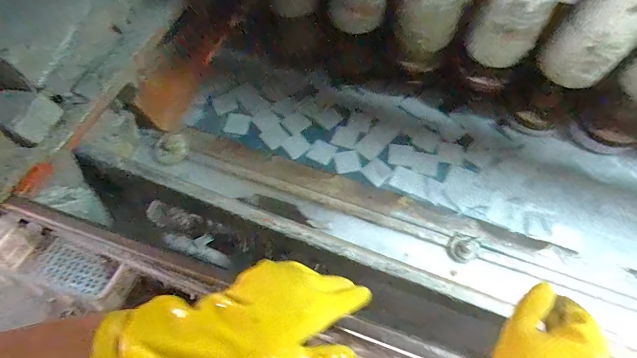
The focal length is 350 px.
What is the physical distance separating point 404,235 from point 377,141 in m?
0.194

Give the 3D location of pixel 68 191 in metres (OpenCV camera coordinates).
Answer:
(-0.435, 0.022, 0.615)

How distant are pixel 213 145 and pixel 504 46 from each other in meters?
0.569

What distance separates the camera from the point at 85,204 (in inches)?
26.12

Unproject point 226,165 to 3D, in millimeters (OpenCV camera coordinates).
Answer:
(-190, -28, 725)

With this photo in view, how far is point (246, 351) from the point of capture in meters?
0.325

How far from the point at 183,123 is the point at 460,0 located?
0.567m

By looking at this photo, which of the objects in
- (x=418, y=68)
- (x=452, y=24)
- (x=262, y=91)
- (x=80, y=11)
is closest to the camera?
(x=80, y=11)

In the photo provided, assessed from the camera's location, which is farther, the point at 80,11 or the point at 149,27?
the point at 149,27

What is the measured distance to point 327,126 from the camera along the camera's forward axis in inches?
28.93

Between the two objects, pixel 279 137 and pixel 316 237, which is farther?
pixel 279 137

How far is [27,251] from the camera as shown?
3.636 feet

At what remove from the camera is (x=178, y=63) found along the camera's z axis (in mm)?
654

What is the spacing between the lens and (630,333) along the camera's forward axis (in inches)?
21.65

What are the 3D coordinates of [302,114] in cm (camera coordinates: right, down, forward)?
(-3.4, -13.8, 75.0)

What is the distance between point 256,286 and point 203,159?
0.443 m

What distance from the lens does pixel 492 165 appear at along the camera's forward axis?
69.0 cm

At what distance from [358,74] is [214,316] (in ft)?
1.843

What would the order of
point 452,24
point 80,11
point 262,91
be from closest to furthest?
point 80,11 → point 452,24 → point 262,91

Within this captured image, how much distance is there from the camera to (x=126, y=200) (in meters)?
0.747

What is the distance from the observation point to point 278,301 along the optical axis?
0.335 metres

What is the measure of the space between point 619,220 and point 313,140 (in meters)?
0.577
